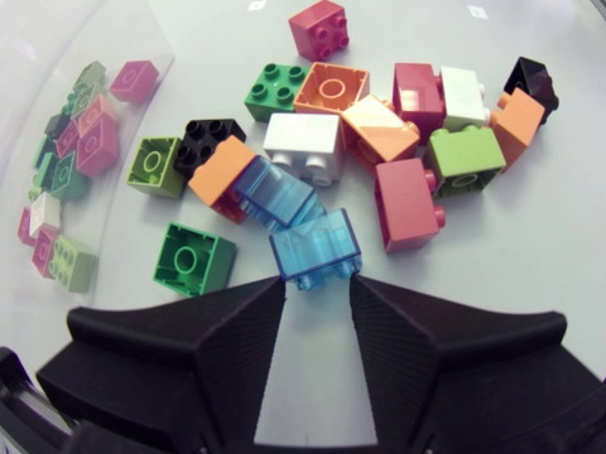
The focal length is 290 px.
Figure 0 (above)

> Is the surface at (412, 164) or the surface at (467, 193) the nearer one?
the surface at (412, 164)
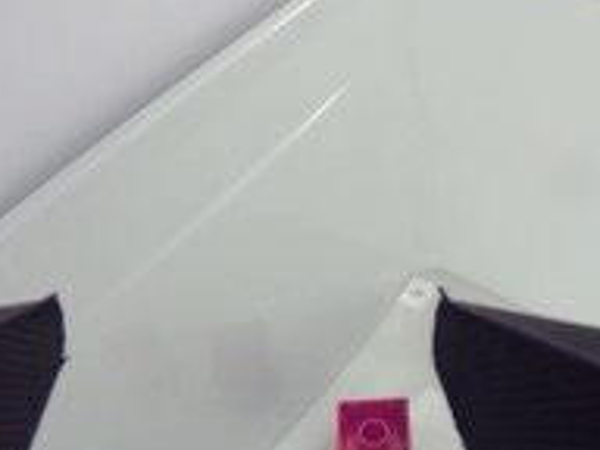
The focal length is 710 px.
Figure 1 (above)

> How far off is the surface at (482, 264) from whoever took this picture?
about 14.5in
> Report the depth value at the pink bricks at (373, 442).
about 12.0in
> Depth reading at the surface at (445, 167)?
about 13.4in
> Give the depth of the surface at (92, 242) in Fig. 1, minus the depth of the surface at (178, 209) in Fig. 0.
1.9in
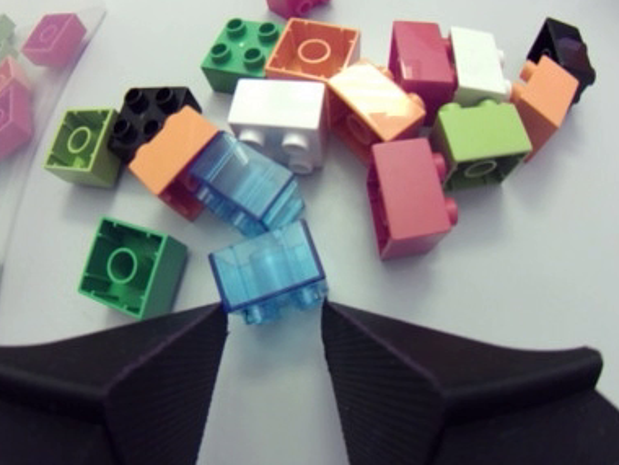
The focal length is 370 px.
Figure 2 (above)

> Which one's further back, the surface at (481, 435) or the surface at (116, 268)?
the surface at (116, 268)
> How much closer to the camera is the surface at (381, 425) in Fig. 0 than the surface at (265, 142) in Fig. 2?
2.2in
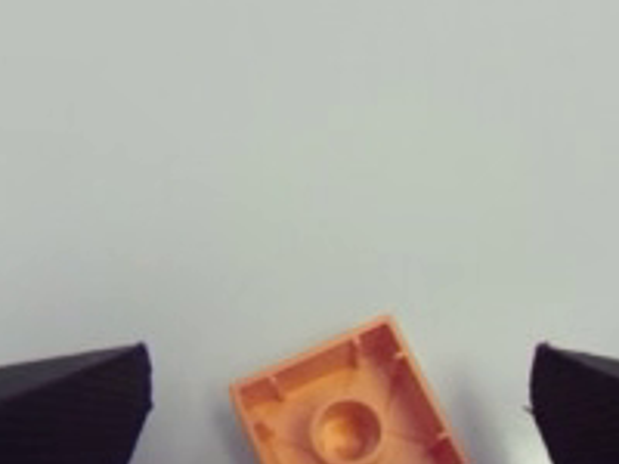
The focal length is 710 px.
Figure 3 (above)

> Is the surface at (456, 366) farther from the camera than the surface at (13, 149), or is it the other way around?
the surface at (13, 149)
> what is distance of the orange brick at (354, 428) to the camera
about 5.3in
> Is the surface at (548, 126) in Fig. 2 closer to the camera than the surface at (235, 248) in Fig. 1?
yes
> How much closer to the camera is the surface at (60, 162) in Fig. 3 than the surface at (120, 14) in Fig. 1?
12.9in
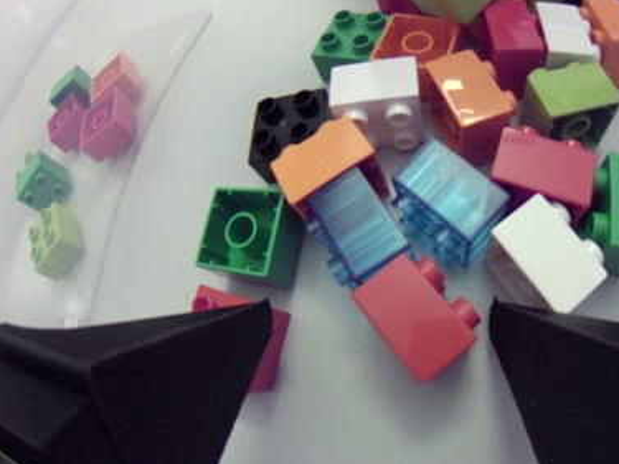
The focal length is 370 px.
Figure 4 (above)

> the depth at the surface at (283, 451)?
about 4.9in
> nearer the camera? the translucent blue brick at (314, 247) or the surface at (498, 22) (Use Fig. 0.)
the translucent blue brick at (314, 247)
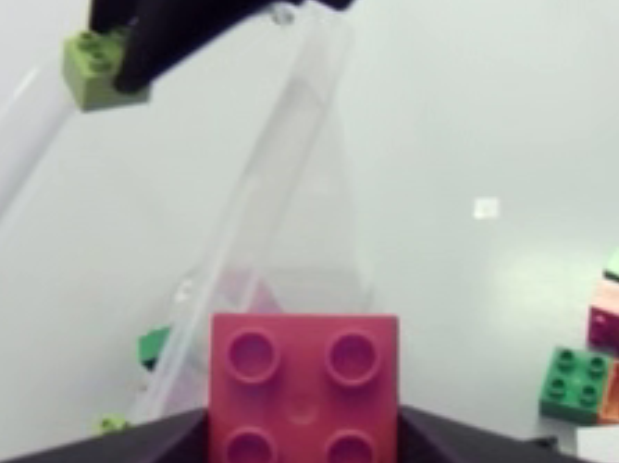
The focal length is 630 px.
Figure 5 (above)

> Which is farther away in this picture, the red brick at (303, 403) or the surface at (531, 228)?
the surface at (531, 228)
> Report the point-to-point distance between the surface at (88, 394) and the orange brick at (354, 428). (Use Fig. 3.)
about 2.5in
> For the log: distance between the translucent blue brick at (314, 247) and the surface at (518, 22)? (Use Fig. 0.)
about 10.1in
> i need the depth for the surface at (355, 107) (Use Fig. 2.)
about 4.6in
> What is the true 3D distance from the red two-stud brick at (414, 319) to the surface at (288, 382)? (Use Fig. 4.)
about 2.4in
